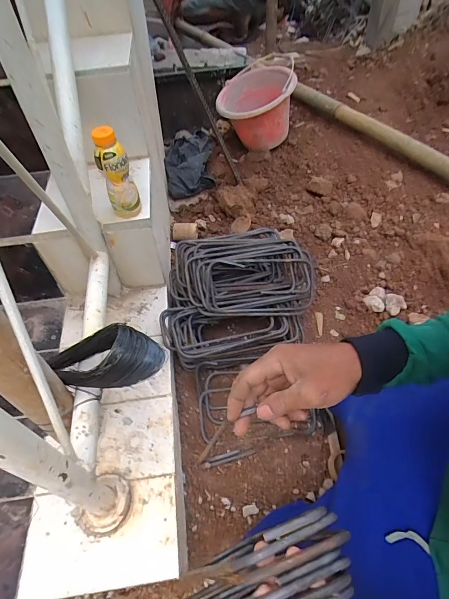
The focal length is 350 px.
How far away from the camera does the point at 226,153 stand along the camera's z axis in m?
1.247

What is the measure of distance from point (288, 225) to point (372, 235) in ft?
0.807

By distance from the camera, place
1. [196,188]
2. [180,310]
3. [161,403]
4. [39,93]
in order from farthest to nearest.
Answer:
1. [196,188]
2. [180,310]
3. [161,403]
4. [39,93]

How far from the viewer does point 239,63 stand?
144.4 cm

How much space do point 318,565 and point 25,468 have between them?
29.6 centimetres

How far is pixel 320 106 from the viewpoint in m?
1.364

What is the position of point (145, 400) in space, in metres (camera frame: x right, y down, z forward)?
(-0.161, 0.205, 0.713)

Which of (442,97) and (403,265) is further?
(442,97)

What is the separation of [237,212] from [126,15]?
0.586 meters

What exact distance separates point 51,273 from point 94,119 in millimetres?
362

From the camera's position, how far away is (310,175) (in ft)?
4.027

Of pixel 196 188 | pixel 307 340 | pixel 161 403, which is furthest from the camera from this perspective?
pixel 196 188

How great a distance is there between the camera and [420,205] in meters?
1.067

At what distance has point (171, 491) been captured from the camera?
0.611m

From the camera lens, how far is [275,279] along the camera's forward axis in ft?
2.833

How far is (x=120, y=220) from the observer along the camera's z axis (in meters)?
0.743

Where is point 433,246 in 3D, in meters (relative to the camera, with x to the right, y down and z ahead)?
(0.568, -0.144, 0.955)

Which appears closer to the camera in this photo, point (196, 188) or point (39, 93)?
point (39, 93)

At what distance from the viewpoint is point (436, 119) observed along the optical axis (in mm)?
1250

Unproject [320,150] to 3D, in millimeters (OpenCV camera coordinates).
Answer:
(351, -543, 1280)

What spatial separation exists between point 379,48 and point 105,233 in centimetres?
154.5

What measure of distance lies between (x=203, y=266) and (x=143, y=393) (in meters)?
0.297

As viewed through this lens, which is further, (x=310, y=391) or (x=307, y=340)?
(x=307, y=340)
